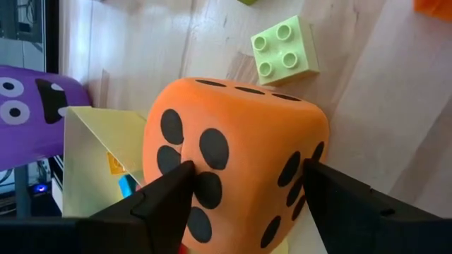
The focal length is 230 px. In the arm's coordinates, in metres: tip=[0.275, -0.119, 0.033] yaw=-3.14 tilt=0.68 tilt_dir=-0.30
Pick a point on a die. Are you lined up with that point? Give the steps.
Die: at (229, 125)
Spot straight below the gripper: (249, 169)
Offset right in the image: about 0.004 m
Offset up in the image: about 0.024 m
Image right, in the arm's axes = (cos(yaw), sin(yaw)) = (cos(-3.14), sin(-3.14)) = (-1.000, -0.002)
Image up, in the arm's axes = (-sin(yaw), cos(yaw)) = (0.002, -1.000)
Move = offset right * image right + offset up * image up = 0.004 * (-1.000, -0.002) + 0.024 * (0.002, -1.000) = (-0.004, -0.024) m
Goal = tip + move = (0.275, -0.119) + (-0.004, -0.024) = (0.271, -0.143) m
Distance to move = sqrt((-0.004)^2 + (-0.024)^2) = 0.024 m
Lined up (within 0.02 m)? 0.024 >= 0.02, so no
